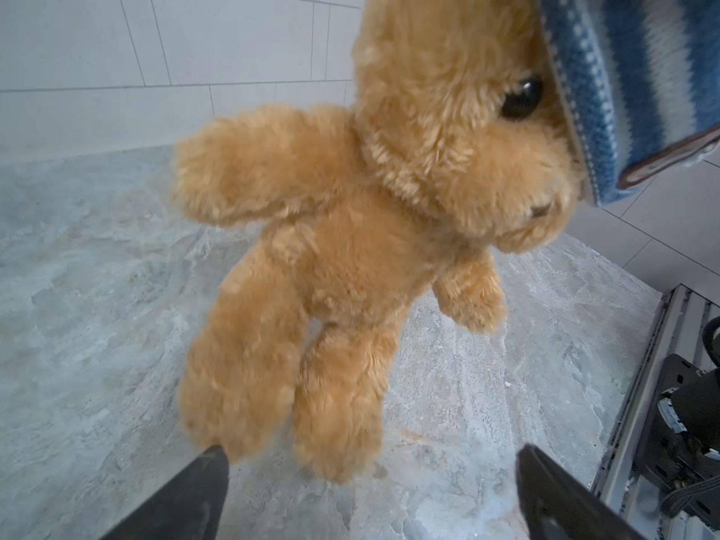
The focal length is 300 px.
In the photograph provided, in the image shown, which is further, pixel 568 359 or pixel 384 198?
pixel 568 359

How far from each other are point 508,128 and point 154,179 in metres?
0.513

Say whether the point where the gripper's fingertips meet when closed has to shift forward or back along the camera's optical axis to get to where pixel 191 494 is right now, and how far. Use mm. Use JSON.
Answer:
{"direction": "back", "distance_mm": 18}

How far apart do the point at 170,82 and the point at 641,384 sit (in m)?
0.795

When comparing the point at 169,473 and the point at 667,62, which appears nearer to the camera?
the point at 667,62

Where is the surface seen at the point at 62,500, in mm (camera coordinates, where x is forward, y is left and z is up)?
(202, 200, -146)

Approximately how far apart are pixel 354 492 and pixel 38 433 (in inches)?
9.48

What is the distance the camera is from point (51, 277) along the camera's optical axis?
320 mm

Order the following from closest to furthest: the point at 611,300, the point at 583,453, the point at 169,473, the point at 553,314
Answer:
1. the point at 169,473
2. the point at 583,453
3. the point at 553,314
4. the point at 611,300

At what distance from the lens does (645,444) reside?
0.950ft

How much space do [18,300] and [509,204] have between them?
1.396 ft

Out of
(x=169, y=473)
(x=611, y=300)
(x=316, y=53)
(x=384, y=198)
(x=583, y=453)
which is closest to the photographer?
(x=384, y=198)

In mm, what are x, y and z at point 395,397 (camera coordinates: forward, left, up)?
(291, -36, -118)

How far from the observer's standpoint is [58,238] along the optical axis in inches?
14.06

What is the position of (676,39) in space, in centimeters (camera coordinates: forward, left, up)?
(7.8, -8.1, 5.5)

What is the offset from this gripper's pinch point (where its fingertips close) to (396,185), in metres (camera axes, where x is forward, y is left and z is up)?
(0.022, -0.011, 0.085)

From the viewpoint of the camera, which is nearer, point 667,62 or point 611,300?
point 667,62

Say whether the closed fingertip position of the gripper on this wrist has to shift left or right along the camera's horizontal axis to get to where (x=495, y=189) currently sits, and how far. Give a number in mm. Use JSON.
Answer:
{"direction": "right", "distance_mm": 40}

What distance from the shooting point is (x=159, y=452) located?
9.03 inches

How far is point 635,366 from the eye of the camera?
14.74 inches

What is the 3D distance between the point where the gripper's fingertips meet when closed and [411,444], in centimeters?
19.9

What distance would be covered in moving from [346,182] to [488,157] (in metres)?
0.054

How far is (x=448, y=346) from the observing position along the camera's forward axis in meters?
0.343

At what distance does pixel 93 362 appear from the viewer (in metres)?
0.268

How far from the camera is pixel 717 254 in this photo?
1.578ft

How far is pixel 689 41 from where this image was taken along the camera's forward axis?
0.078 metres

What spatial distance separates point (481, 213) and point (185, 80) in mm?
610
